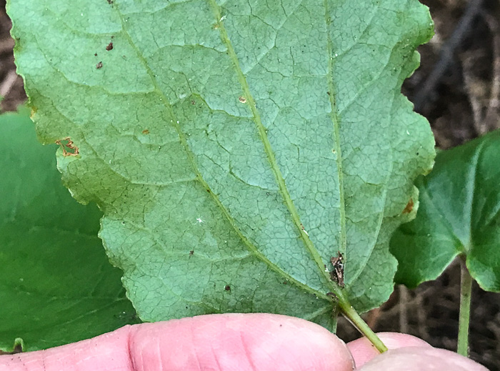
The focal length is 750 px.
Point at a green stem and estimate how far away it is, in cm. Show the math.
Position in the image: (464, 309)
Opposite edges: (463, 259), (463, 355)
Size in pixels = 355 - 259 = 96 px
Physical size ≈ 1.4 cm
Depth = focal length × physical size / size in pixels = 750 × 1.4 / 96 = 10.9 cm
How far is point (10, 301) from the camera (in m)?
0.112
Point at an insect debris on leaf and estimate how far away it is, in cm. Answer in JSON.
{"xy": [337, 269], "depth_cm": 9.8}
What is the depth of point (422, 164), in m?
0.096
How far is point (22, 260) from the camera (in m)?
0.112
